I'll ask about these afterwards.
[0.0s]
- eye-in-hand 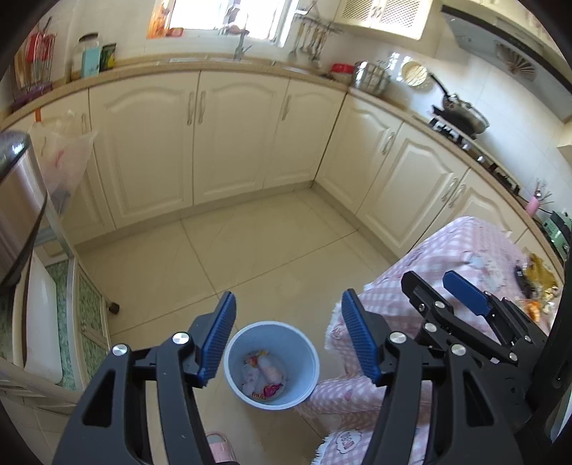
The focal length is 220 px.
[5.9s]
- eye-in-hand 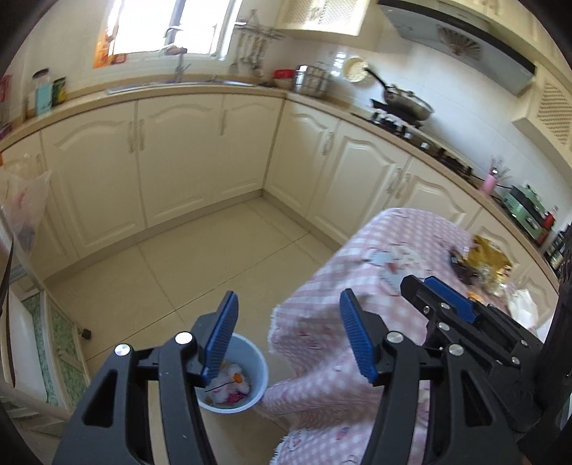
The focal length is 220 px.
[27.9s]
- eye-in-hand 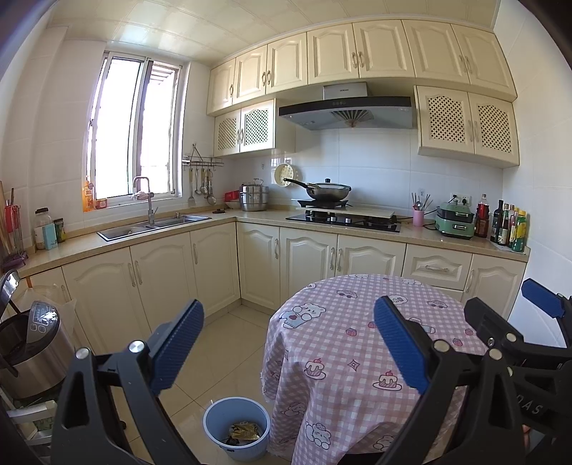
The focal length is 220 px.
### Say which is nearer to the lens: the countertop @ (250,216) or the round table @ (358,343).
the round table

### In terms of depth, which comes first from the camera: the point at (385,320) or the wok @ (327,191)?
the point at (385,320)

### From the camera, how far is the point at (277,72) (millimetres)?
1362 mm

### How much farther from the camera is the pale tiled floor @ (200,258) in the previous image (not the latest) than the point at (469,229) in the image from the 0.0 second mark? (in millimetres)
777 mm

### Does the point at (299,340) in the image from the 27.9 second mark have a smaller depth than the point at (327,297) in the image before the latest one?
no

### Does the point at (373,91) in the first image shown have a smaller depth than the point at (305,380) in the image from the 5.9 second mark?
no

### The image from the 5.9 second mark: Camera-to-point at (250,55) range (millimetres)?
1243 mm

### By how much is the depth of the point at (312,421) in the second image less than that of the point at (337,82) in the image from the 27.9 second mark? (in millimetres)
829 mm

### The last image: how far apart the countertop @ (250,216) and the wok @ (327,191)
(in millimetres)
603 mm

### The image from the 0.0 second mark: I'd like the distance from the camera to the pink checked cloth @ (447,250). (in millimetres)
267 mm

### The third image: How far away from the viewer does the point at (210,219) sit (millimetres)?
1481 mm

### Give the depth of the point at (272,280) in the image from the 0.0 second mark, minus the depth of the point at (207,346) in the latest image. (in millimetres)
-323 mm

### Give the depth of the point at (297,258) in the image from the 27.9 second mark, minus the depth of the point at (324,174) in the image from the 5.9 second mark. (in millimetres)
263 mm

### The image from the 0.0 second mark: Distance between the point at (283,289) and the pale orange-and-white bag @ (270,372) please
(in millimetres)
387 mm

